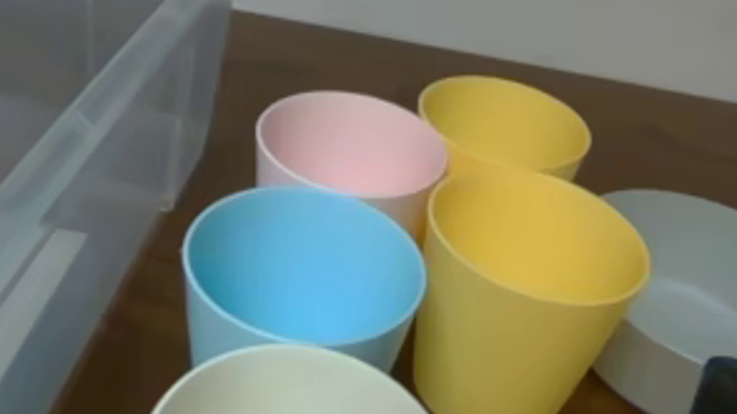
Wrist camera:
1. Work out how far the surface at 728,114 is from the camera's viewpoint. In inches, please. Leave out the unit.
23.5
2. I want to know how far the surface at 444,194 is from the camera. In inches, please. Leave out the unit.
12.3
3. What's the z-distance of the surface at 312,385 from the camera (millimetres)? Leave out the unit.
231
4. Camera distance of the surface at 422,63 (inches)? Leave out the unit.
23.2
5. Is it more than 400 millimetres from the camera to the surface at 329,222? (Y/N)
N.
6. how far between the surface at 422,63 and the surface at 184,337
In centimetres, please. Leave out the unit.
31.9
